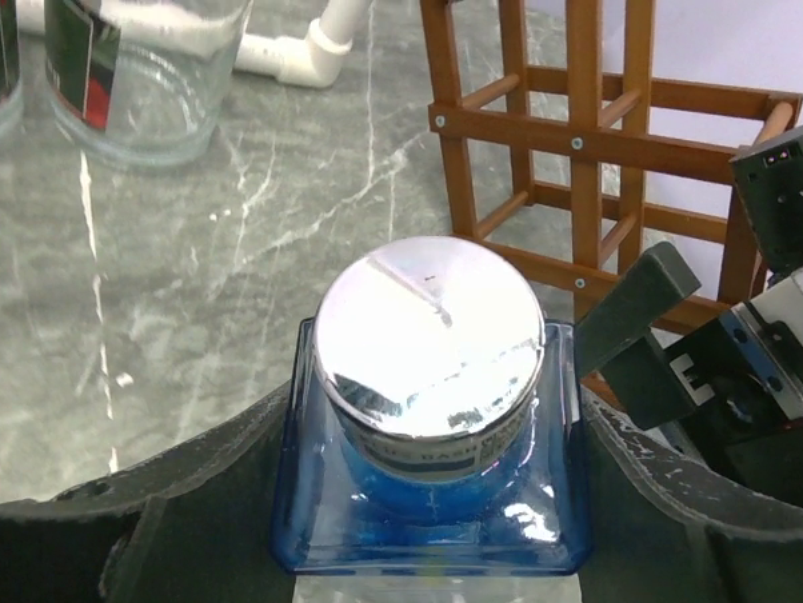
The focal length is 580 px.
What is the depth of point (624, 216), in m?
0.490
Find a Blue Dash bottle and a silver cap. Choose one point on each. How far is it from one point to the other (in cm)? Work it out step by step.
Blue Dash bottle: pixel (434, 503), depth ≈ 10.6 cm
Silver cap: pixel (430, 326), depth ≈ 9.3 cm
Offset in the image plane ≈ 3.3 cm
Depth offset = 10.6 - 9.3 = 1.3 cm
Distance = sqrt(offset in the image plane^2 + depth offset^2) = sqrt(3.3^2 + 1.3^2) = 3.5 cm
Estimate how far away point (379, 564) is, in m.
0.105
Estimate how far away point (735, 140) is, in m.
0.691
